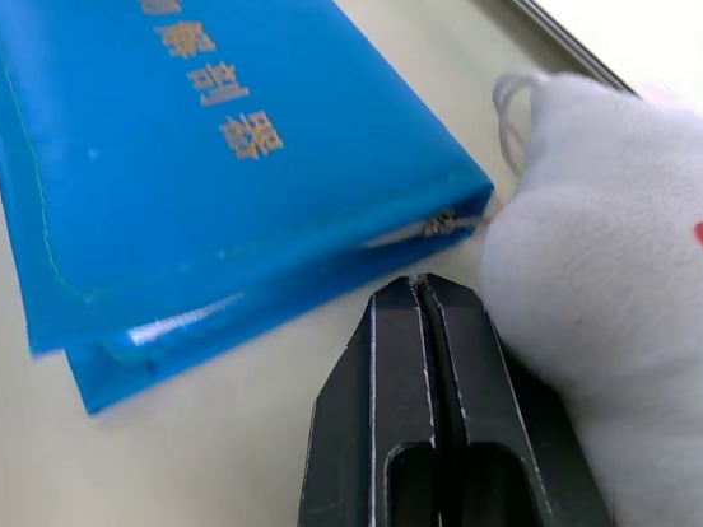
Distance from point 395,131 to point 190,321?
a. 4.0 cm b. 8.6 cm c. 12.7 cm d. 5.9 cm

d. 5.9 cm

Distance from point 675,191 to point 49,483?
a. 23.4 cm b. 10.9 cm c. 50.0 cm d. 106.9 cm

b. 10.9 cm

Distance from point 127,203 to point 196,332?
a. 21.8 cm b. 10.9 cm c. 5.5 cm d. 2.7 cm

d. 2.7 cm

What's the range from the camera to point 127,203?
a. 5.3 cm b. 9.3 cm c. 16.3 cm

b. 9.3 cm

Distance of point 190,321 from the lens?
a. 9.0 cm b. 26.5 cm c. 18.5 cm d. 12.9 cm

a. 9.0 cm

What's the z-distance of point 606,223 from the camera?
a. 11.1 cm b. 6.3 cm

b. 6.3 cm

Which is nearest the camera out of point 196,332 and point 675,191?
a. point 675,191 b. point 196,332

a. point 675,191

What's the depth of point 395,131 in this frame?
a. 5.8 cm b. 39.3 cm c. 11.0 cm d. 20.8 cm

c. 11.0 cm

